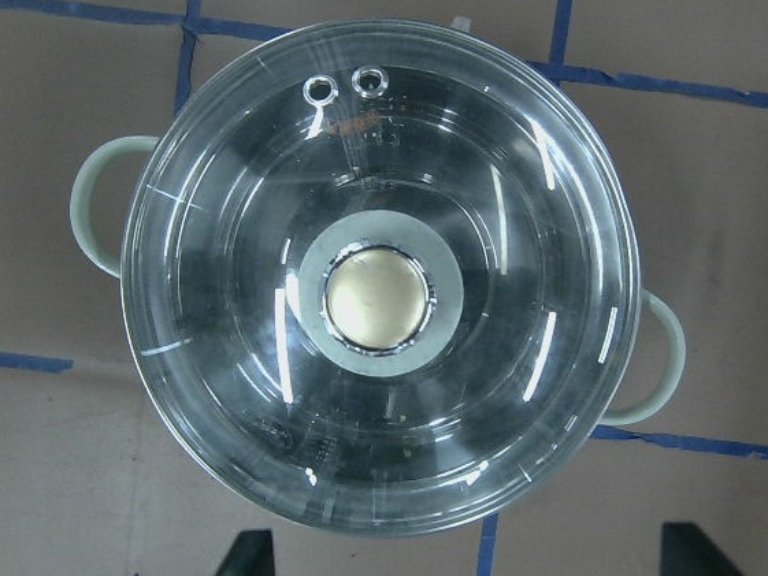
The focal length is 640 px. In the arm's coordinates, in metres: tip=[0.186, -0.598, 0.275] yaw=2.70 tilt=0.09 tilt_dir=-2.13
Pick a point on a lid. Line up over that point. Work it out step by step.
Lid: pixel (381, 262)
Spot straight below the gripper: (434, 398)
Offset right in the image ≈ -0.023 m
Offset up in the image ≈ 0.074 m
Image right, in the arm's axes = (cos(yaw), sin(yaw)) = (cos(2.70), sin(2.70)) = (-0.904, 0.427)
Image up, in the arm's axes = (-sin(yaw), cos(yaw)) = (-0.427, -0.904)
Move = offset right × image right + offset up × image up = -0.023 × (-0.904, 0.427) + 0.074 × (-0.427, -0.904) = (-0.011, -0.077) m
New position = tip + move = (0.186, -0.598) + (-0.011, -0.077) = (0.175, -0.675) m
Length of the move = √((-0.011)² + (-0.077)²) = 0.078 m
Lined up before moving (within 0.02 m)? 0.078 ≥ 0.02, so no
